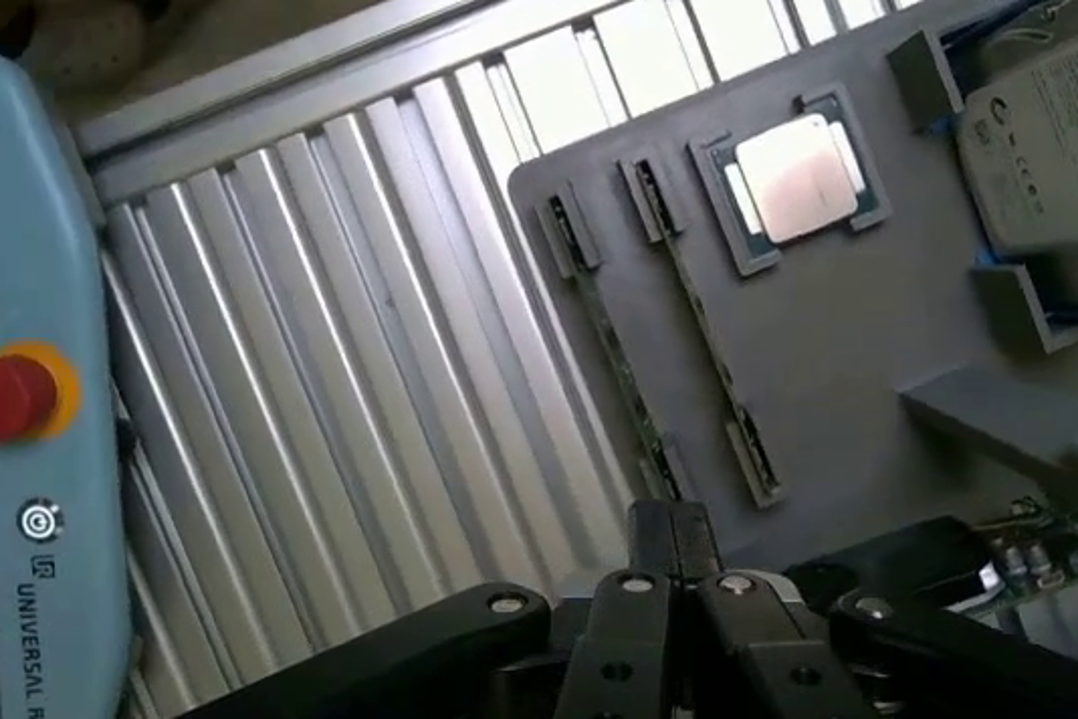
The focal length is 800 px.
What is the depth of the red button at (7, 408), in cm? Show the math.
Actual span ≈ 2.9 cm
Endpoints: (7, 356), (7, 441)
Apparent span = 441 - 356 = 85 px
Distance from the camera = focal length × actual span / apparent span = 800 × 2.9 / 85 = 27.3 cm
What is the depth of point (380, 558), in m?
0.331
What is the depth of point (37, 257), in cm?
28.3
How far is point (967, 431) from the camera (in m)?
0.265
